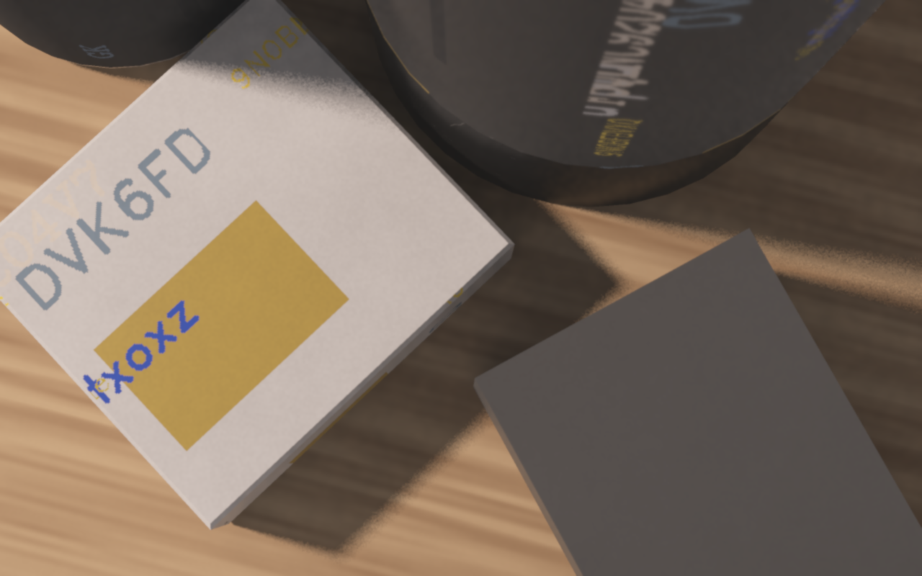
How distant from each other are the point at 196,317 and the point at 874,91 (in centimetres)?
13.8

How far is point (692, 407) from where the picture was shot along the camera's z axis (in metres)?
0.241

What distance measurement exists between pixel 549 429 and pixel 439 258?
39 millimetres

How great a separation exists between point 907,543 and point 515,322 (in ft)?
0.273

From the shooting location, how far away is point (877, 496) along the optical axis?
240 mm

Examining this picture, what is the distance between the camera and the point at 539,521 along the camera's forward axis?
0.276 metres

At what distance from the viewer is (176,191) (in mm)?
261

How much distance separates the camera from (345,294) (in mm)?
259

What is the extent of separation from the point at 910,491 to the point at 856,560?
1.73 inches

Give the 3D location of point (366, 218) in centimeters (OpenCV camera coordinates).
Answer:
(-1.7, -1.2, 26.1)

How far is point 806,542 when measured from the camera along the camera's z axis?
9.40 inches

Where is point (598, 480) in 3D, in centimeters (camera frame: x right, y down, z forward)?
(2.3, 3.2, 24.0)

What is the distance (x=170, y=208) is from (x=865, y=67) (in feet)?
0.449

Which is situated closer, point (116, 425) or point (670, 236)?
point (116, 425)

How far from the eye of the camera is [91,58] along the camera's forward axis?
0.902ft

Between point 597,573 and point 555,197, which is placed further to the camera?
point 555,197

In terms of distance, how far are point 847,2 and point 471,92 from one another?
69 millimetres

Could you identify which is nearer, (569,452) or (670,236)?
(569,452)

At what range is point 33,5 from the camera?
24.2 centimetres

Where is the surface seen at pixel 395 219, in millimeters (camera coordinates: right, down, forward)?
(-12, -12, 261)

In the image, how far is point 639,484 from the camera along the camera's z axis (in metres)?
0.240
